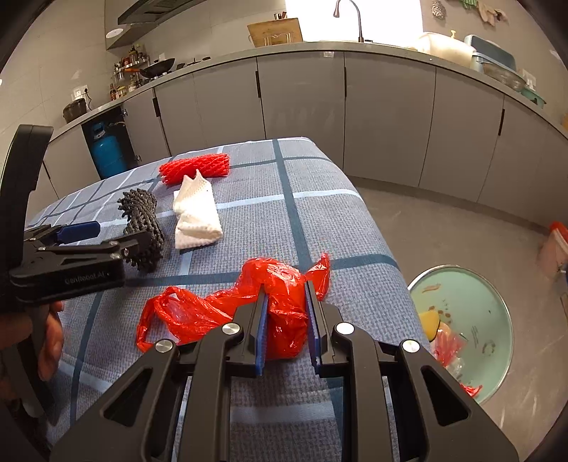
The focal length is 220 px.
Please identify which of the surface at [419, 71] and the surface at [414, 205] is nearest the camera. Going with the surface at [419, 71].
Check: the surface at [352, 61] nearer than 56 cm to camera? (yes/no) no
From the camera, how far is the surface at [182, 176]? I'd estimate 29.2 cm.
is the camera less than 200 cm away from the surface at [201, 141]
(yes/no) yes
